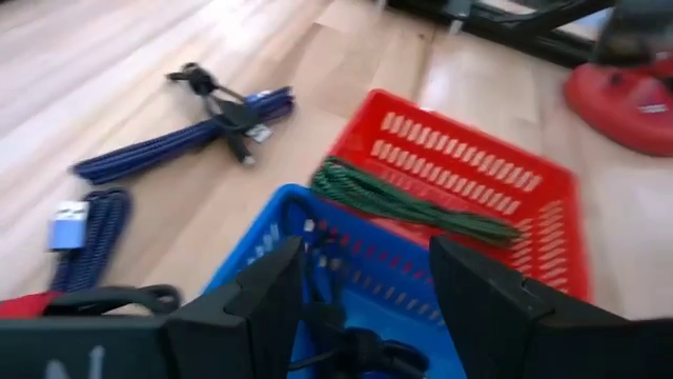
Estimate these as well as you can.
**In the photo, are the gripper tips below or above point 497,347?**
Above.

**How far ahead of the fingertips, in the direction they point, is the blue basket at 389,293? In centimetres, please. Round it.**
7 centimetres forward.

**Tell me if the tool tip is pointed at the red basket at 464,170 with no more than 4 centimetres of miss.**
no

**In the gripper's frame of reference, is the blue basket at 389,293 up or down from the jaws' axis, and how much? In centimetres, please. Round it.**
7 centimetres down.

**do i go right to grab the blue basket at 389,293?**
yes

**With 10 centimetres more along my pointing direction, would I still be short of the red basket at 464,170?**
yes

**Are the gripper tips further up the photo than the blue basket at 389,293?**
Yes.

